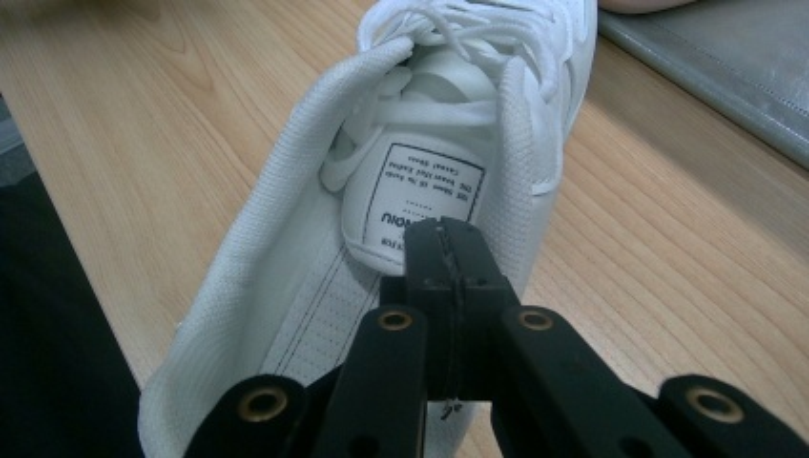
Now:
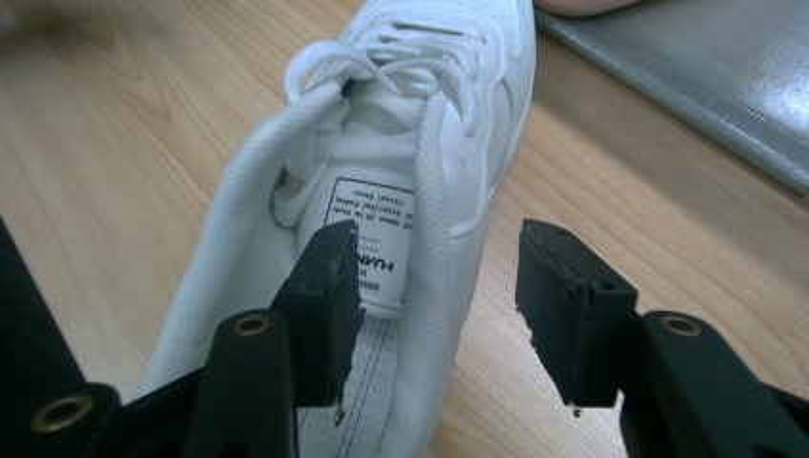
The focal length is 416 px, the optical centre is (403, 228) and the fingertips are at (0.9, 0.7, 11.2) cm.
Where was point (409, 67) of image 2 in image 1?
[479, 36]
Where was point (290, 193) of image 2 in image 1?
[339, 156]
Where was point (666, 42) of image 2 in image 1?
[719, 44]
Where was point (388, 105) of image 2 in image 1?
[449, 77]
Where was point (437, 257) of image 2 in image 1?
[518, 214]
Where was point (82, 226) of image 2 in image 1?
[121, 191]
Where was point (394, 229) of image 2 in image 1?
[446, 198]
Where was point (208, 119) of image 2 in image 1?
[252, 94]
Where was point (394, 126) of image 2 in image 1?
[455, 97]
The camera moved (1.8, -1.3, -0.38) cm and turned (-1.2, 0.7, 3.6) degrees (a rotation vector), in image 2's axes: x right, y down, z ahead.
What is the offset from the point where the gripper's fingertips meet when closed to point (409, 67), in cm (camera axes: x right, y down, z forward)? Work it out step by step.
Same point in image 1: (479, 36)
Lens distortion: small
With the camera's turn undone = (479, 36) rotated by (1.2, -0.7, -3.6) degrees = (462, 21)
Disparity in x = 462 − 409 = 53 px
Pixels from centre = 462 − 403 = 59 px
Depth = (focal length × move right − pixels from centre × move ahead) / disparity = (416 × 1.8 − 59 × (-0.38)) / 53 = (748.8 − (-22.42)) / 53 = 771.22 / 53 = 14.6 cm
Right of the camera = (x − centre x) × depth / focal length = (409 − 403) × 14.6 / 416 = 0.2 cm
Down from the camera = (y − centre y) × depth / focal length = (67 − 228) × 14.6 / 416 = -5.7 cm
Offset = (right, down, depth) − fingertips = (0.2, -5.7, 14.6) − (0.9, 0.7, 11.2) = (-0.7, -6.4, 3.4) cm
Between the fingers? no
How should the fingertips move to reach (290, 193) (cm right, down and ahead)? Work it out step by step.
Same point in image 1: (339, 156)
Lens distortion: small
With the camera's turn undone = (339, 156) rotated by (1.2, -0.7, -3.6) degrees = (329, 151)
Disparity in y = 151 − 193 = -42 px
Pixels from centre = 151 − 228 = -77 px
Depth = (focal length × move down − pixels from centre × move ahead) / disparity = (416 × (-1.3) − (-77) × (-0.38)) / (-42) = (-540.8 − 29.26) / (-42) = -570.06 / (-42) = 13.6 cm
Right of the camera = (x − centre x) × depth / focal length = (290 − 403) × 13.6 / 416 = -3.7 cm
Down from the camera = (y − centre y) × depth / focal length = (193 − 228) × 13.6 / 416 = -1.1 cm
Offset = (right, down, depth) − fingertips = (-3.7, -1.1, 13.6) − (0.9, 0.7, 11.2) = (-4.6, -1.8, 2.4) cm
Between the fingers? no
